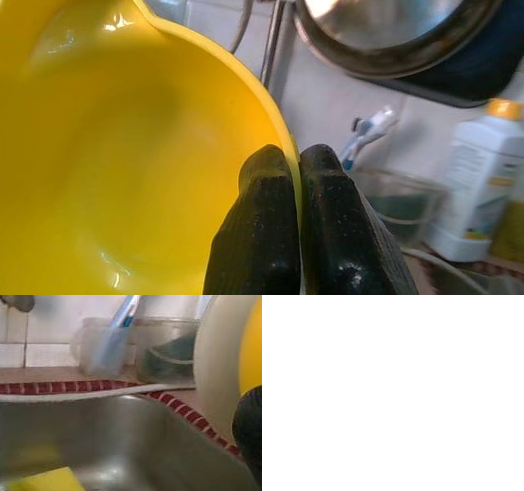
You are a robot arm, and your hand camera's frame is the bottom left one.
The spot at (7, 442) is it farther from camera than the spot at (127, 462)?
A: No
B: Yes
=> A
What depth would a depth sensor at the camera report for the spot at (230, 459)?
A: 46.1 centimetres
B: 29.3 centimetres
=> A
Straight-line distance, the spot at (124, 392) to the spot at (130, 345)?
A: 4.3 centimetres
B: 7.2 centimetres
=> B
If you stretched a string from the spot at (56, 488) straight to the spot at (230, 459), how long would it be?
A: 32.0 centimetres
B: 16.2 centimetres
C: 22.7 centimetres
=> C
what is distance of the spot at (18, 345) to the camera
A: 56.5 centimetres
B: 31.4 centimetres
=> A
